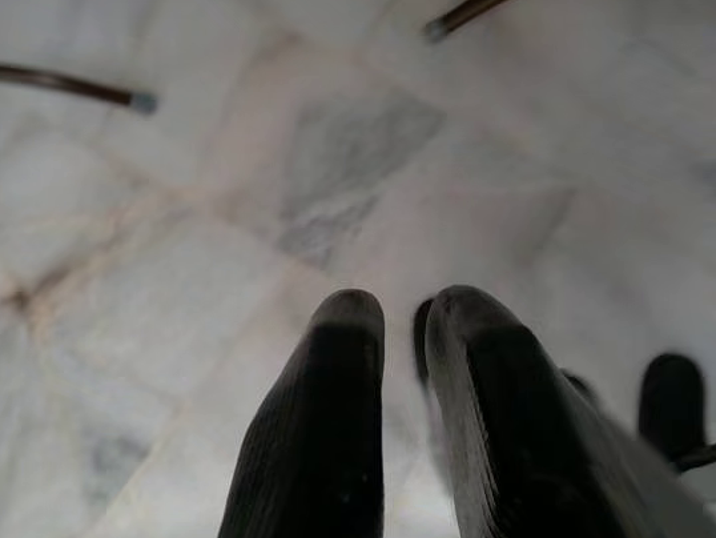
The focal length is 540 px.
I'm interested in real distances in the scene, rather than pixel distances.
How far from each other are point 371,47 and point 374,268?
29.1 centimetres

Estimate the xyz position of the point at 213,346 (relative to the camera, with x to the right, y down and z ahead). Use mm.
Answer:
(-183, 99, 691)

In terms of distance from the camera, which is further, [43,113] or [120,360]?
[43,113]

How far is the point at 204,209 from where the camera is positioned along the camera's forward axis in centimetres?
70.6

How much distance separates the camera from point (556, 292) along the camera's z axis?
654 mm

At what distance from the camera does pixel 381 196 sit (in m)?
0.681

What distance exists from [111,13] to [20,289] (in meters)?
0.429

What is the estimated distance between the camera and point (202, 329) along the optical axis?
69.4 cm

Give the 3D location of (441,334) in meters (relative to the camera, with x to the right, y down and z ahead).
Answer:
(0.013, 0.010, 0.084)

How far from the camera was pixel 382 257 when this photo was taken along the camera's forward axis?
67.6 cm

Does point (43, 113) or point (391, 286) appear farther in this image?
point (43, 113)

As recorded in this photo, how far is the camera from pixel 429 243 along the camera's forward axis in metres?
0.672

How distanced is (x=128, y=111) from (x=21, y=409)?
426mm

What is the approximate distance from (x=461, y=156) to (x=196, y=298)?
1.248 ft

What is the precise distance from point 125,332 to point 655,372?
656mm

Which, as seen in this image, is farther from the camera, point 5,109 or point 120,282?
point 5,109

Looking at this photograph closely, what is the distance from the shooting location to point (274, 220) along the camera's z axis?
0.693m

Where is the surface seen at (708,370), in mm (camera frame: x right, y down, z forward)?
(411, 119, 627)

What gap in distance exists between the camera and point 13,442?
0.711 meters

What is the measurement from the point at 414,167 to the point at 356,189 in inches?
3.09

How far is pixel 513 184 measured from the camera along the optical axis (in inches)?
26.44
